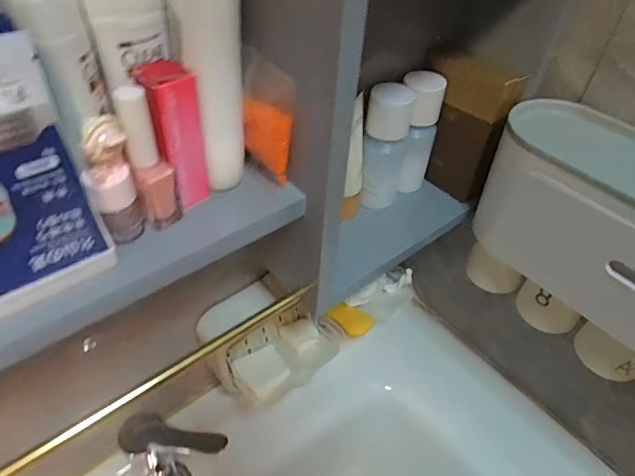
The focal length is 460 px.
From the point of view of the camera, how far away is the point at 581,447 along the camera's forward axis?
59.5cm

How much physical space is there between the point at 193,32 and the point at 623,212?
0.33 m

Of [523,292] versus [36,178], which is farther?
[523,292]

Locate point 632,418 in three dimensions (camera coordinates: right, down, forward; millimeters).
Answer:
(367, 210, 538)

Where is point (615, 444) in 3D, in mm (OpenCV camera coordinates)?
(376, 260, 581)

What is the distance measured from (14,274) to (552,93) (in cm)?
48.0

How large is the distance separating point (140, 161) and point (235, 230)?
78 millimetres

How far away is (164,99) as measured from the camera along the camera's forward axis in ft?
0.85

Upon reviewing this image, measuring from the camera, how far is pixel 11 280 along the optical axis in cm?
24.4

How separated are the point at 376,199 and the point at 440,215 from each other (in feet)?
0.24

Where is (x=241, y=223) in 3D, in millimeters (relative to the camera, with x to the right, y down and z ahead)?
(-54, -10, 324)

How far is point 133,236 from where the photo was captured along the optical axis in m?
0.29

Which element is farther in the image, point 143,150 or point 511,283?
point 511,283

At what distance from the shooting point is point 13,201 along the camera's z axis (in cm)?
22.7

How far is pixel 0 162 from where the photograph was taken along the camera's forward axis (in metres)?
0.21

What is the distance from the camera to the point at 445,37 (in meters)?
0.44

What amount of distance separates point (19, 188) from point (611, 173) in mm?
519

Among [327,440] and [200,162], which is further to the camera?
[327,440]

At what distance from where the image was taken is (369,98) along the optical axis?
0.43 meters

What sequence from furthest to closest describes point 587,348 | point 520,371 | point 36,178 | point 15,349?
point 520,371
point 587,348
point 15,349
point 36,178

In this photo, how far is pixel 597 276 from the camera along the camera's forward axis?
397mm

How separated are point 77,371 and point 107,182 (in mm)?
318

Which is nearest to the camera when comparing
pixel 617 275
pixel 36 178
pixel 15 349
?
pixel 36 178
